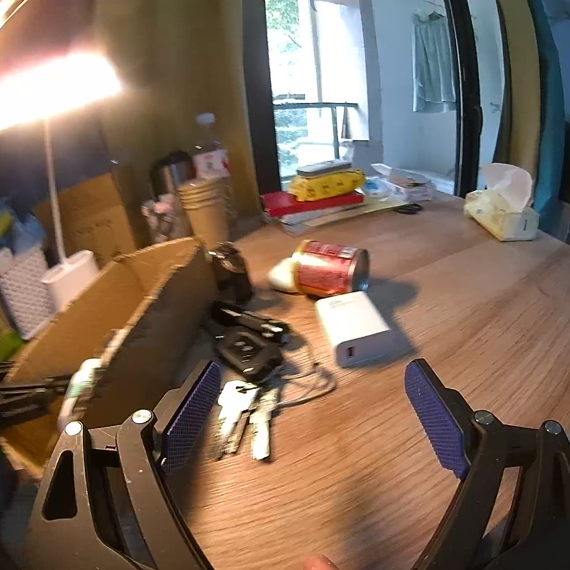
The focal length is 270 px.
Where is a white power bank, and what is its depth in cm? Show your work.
Position in the image: (358, 329)
Opposite edges: (327, 339), (383, 317)
Apparent size = sqrt((383 - 327)^2 + (339 - 317)^2) = 60 px
Physical size: about 4.6 cm
Distance = focal length * physical size / apparent size = 270 * 4.6 / 60 = 20.7 cm
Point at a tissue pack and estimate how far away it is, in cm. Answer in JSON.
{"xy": [503, 205], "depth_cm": 34.7}
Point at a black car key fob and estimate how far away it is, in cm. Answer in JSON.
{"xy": [246, 353], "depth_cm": 20.0}
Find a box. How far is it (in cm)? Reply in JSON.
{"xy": [110, 297], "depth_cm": 24.4}
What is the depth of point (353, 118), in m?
2.039
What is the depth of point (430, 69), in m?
1.244
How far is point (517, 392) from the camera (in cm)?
15.1
